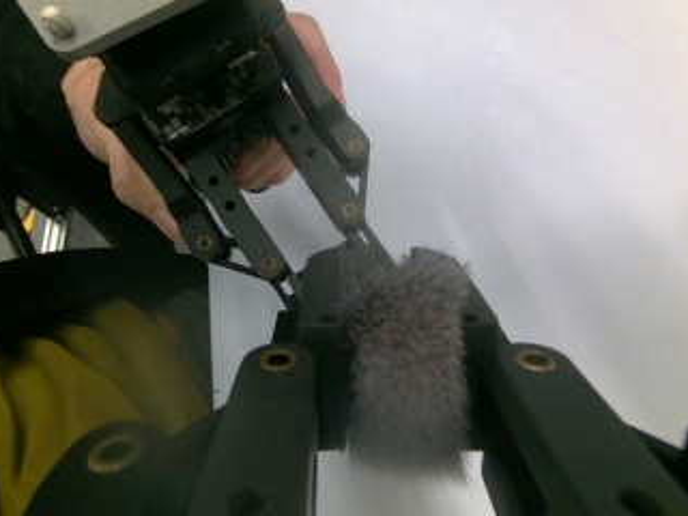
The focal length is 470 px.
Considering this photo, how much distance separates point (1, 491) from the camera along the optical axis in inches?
10.38

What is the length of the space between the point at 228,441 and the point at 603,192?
240mm

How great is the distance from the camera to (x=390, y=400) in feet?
0.239

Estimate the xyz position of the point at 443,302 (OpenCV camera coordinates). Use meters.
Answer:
(0.017, 0.007, 0.079)

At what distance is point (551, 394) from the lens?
6.2cm

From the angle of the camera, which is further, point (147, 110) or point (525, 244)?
point (525, 244)

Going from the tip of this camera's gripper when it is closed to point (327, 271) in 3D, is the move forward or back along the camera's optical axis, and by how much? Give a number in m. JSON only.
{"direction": "back", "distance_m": 0.018}

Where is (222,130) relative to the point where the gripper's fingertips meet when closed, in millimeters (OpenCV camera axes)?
(-50, -51, 51)

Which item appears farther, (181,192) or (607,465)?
(181,192)

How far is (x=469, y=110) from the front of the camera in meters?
0.290

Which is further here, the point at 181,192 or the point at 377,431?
the point at 181,192

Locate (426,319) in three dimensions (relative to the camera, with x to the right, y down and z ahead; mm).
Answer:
(14, 10, 77)

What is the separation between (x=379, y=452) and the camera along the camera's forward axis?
2.93 inches

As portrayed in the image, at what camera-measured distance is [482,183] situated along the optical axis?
261 mm

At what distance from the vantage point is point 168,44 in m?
0.137

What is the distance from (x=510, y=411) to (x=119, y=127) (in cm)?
15.0

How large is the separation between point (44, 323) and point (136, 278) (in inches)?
3.03

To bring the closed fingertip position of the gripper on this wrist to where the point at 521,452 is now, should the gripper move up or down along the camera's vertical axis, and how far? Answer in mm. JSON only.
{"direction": "down", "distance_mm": 19}

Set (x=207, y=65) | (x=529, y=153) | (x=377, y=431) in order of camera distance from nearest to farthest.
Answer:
(x=377, y=431), (x=207, y=65), (x=529, y=153)

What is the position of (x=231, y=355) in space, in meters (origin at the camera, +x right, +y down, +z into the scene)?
(-0.061, 0.053, 0.251)

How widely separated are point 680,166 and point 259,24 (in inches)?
8.37

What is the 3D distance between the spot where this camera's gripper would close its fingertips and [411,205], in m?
0.163

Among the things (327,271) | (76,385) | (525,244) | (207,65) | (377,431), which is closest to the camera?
(377,431)

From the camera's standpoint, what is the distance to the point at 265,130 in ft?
0.559

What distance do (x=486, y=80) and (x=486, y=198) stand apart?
9.3 cm

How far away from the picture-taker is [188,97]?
15.5cm
